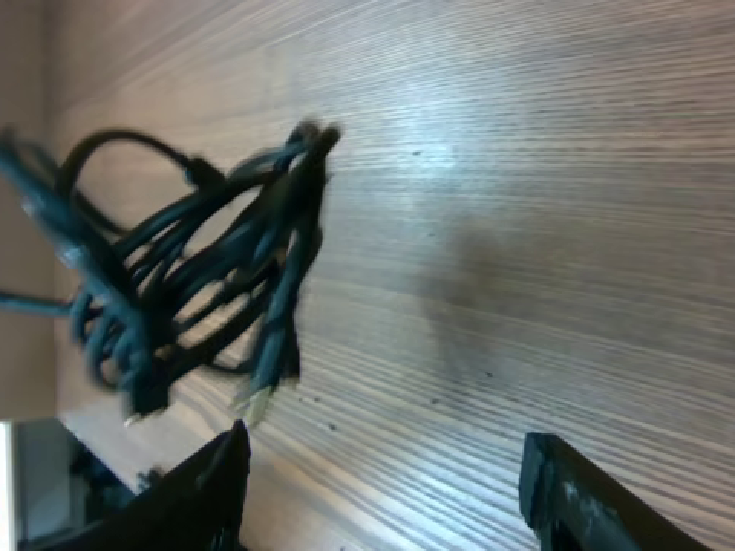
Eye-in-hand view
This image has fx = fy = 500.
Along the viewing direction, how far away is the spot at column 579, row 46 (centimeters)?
23.1

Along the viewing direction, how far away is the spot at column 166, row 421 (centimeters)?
58.1

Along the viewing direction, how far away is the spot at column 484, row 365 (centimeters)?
27.8

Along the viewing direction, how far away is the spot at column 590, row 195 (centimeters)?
23.2

